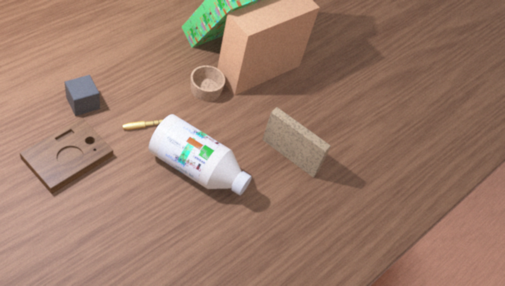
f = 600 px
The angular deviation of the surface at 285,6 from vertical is 90°.
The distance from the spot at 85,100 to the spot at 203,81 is 18.9 centimeters.
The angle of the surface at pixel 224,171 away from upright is 47°.
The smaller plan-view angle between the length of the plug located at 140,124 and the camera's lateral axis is 17°.
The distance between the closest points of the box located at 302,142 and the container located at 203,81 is 9.6 centimeters.
